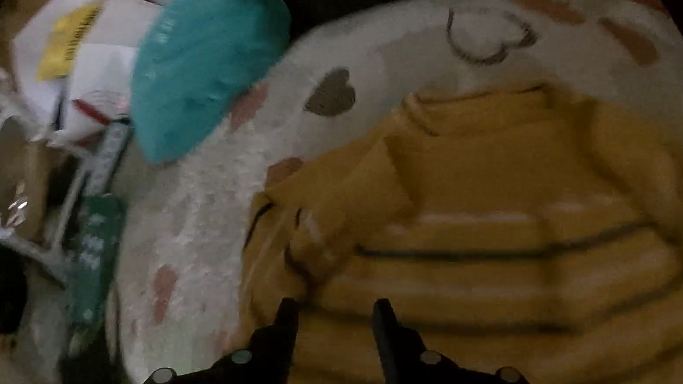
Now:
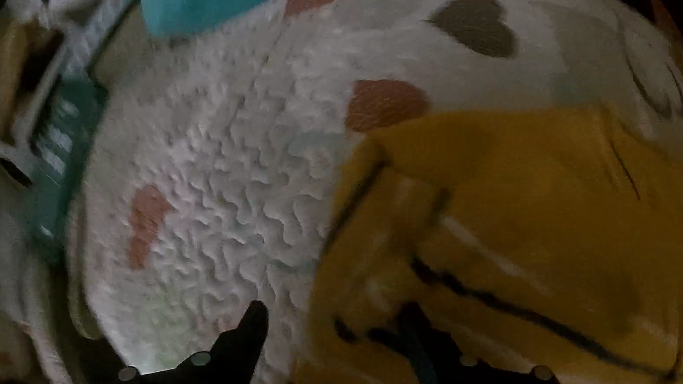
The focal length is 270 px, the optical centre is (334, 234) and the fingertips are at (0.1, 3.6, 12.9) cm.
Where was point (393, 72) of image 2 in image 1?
[286, 153]
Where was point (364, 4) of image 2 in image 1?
[270, 111]
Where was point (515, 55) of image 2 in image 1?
[353, 104]
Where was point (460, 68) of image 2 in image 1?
[321, 132]
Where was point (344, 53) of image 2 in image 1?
[261, 151]
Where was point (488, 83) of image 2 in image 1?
[334, 134]
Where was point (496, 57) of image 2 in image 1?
[341, 113]
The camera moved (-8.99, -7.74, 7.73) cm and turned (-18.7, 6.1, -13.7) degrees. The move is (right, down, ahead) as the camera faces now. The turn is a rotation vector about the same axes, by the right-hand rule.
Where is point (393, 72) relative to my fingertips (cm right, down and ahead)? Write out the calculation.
In image 1: (286, 153)
Lens distortion: too large to triangulate
Estimated depth: about 15.8 cm
Right of the camera: about 4.1 cm
Down from the camera: about -11.1 cm
From the fingertips = (right, down, depth) - fingertips = (4.1, -11.1, 15.8) - (0.1, 3.6, 12.9) = (4.0, -14.7, 2.9) cm
Between the fingers? no
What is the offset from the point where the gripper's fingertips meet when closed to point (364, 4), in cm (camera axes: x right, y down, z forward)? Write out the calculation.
In image 1: (270, 111)
Lens distortion: too large to triangulate
Estimated depth: about 17.2 cm
Right of the camera: about 2.7 cm
Down from the camera: about -20.3 cm
From the fingertips = (right, down, depth) - fingertips = (2.7, -20.3, 17.2) - (0.1, 3.6, 12.9) = (2.6, -23.9, 4.3) cm
Between the fingers? no
